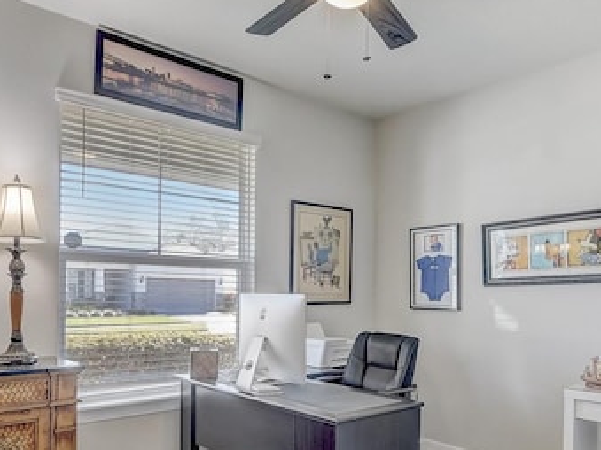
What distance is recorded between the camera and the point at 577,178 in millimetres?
3386

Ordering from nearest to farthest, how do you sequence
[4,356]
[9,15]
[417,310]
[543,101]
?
[4,356] → [9,15] → [543,101] → [417,310]

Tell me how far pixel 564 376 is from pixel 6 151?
11.7 feet

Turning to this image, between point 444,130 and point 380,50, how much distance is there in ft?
3.59

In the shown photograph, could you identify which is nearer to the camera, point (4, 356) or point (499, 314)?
point (4, 356)

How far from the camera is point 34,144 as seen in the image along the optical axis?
121 inches

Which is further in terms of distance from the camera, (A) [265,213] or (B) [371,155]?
(B) [371,155]

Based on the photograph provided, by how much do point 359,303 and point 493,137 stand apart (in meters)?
1.73

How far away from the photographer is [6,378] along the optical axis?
2.39 m

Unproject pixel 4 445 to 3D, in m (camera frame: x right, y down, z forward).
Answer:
(-1.32, 1.00, 2.36)

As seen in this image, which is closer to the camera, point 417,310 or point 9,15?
point 9,15

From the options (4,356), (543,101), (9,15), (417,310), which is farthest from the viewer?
(417,310)

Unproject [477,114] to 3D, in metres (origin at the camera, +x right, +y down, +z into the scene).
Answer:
(1.34, -0.82, 4.02)

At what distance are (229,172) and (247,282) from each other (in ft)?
2.60

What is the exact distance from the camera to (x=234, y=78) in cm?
388

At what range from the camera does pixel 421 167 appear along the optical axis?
440cm

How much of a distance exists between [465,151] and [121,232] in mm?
2560

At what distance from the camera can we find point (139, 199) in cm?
342

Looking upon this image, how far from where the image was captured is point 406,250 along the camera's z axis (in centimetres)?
443

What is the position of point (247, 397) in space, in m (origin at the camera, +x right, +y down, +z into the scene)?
(-0.27, 0.90, 2.69)

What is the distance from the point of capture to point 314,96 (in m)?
4.30

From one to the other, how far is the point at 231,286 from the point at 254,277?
18cm

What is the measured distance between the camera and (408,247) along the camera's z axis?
4414mm
